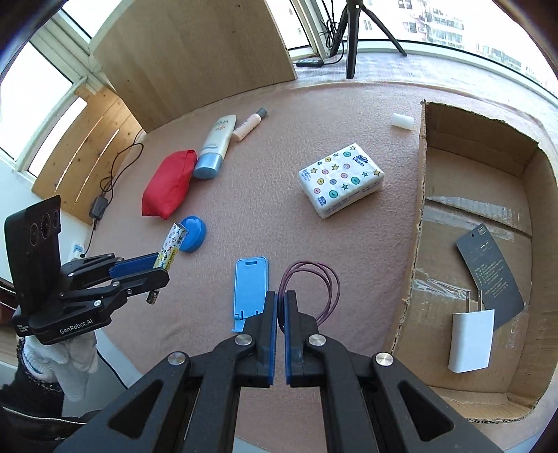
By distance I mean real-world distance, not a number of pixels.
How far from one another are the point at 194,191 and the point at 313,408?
0.331 meters

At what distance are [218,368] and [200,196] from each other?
28.5cm

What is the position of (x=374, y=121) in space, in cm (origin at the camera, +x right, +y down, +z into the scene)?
(12.7, -16.5, 23.9)

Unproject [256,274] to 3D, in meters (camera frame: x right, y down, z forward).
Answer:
(-0.025, 0.033, 0.217)

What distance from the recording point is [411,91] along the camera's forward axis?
0.235 m

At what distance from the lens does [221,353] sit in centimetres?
7.0

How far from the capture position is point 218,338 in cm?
20.9

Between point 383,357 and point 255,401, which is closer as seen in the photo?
point 383,357

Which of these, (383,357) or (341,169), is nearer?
(383,357)

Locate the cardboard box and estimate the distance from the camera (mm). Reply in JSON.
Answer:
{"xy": [422, 174], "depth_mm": 126}

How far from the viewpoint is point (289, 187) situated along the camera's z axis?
247 millimetres

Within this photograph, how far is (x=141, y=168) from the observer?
1.526 feet

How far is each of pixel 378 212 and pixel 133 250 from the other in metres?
0.402

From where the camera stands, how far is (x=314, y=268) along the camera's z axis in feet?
0.658

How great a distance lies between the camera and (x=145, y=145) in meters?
0.537

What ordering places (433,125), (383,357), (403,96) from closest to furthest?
1. (383,357)
2. (433,125)
3. (403,96)

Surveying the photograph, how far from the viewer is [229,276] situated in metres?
0.233

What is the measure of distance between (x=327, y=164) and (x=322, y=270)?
106 millimetres
